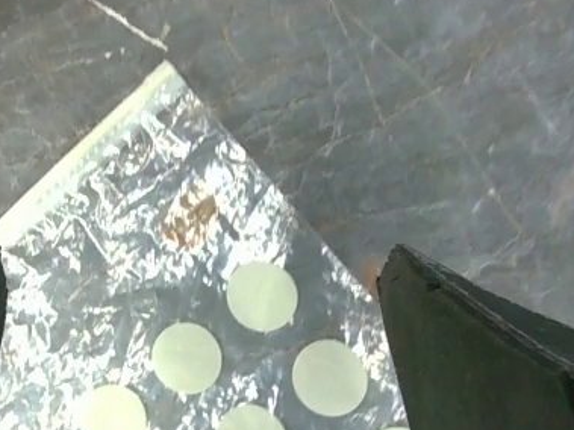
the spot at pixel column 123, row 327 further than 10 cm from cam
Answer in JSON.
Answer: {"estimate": true}
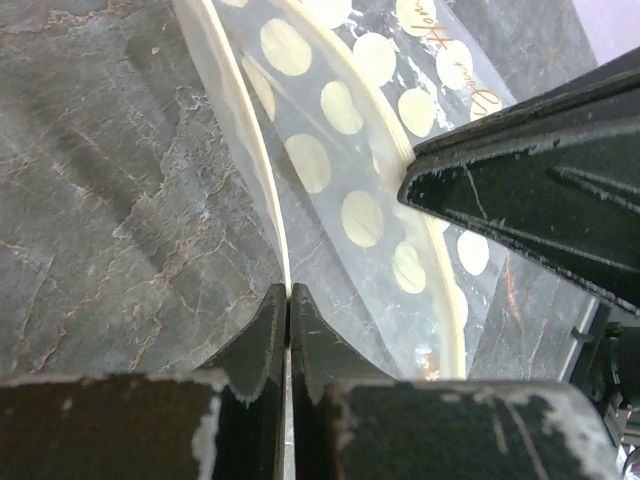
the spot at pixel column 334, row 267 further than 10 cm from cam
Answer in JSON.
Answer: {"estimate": true}
